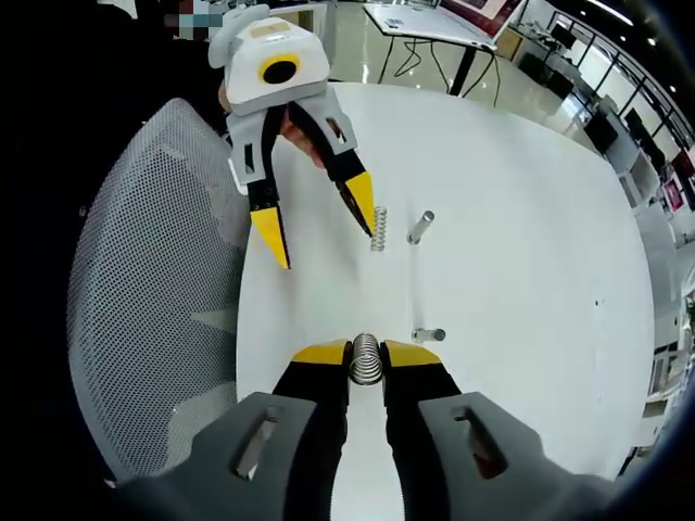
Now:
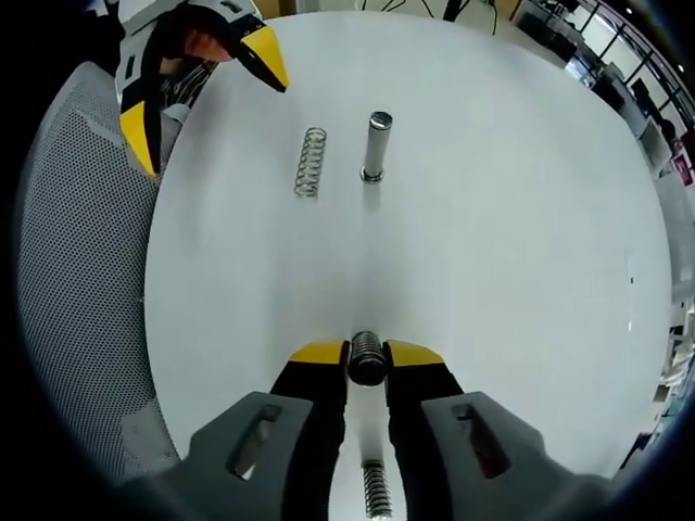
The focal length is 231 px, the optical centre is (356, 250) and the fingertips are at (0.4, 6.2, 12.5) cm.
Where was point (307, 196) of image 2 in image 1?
[378, 251]
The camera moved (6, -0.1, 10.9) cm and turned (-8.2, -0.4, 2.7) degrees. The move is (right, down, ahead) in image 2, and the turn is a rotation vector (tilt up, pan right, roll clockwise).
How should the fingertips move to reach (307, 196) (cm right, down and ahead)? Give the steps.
Same point in image 1: (378, 251)
Lens distortion: small
Corrected for the turn = (378, 251) rotated by (8.2, 0.4, -2.7) degrees = (379, 217)
Disparity in x = 379 − 307 = 72 px
Pixels from centre = 379 − 356 = 23 px
Depth = (focal length × move right − pixels from centre × move ahead) / disparity = (231 × 6 − 23 × 10.9) / 72 = (1386 − 250.7) / 72 = 1135.3 / 72 = 15.8 cm
Right of the camera ≈ -3.5 cm
Down from the camera ≈ -3.9 cm
Offset = (right, down, depth) − fingertips = (-3.5, -3.9, 15.8) − (0.4, 6.2, 12.5) = (-3.9, -10.1, 3.3) cm
Would closing now pinch that exact spot? no
